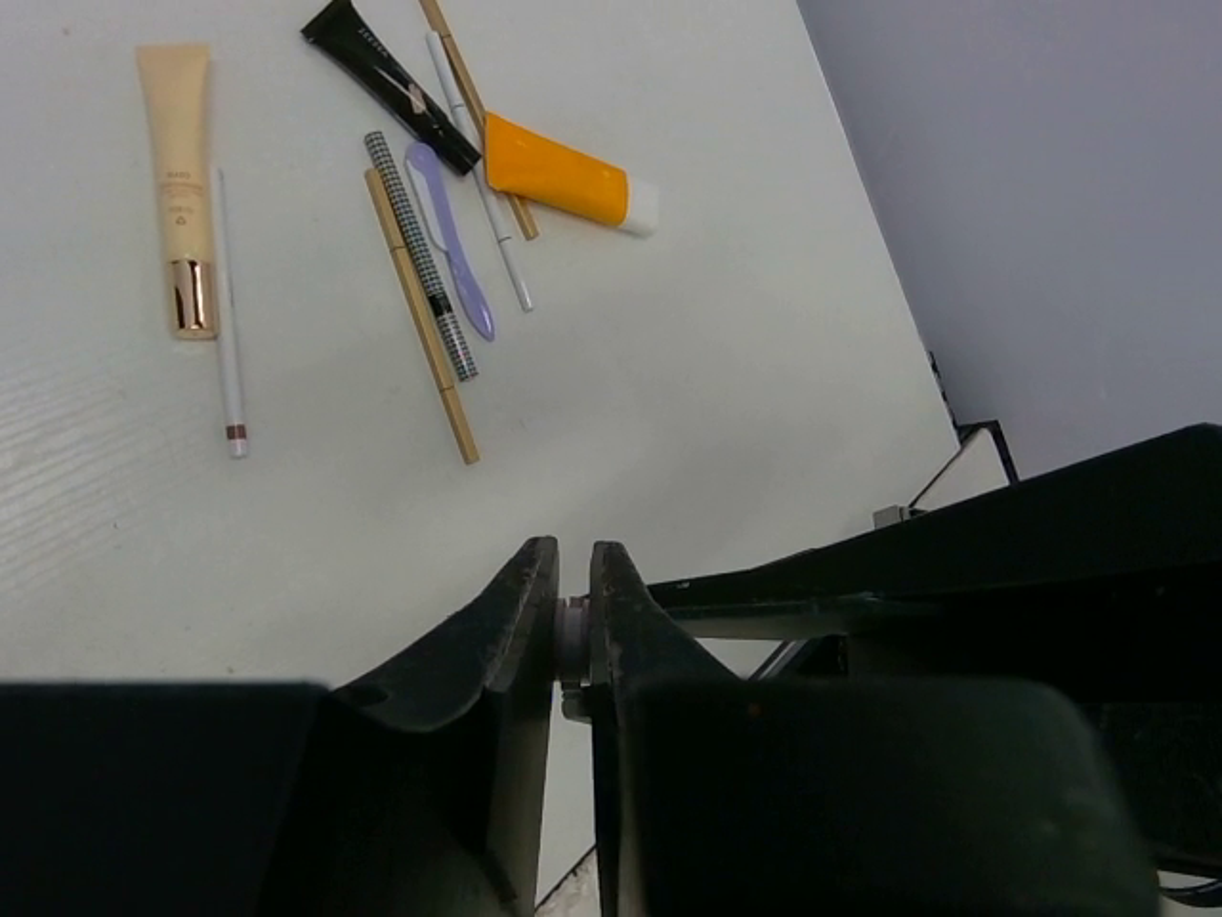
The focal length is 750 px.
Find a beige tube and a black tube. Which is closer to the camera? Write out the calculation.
Beige tube: pixel (172, 67), depth ≈ 30.8 cm
Black tube: pixel (363, 46), depth ≈ 35.4 cm
Compare the depths: 30.8 < 35.4
Closer to the camera: beige tube
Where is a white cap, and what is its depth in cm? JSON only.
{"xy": [642, 214], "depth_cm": 45.2}
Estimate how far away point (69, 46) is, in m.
0.296
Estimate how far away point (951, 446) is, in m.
0.668
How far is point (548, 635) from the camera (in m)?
0.130
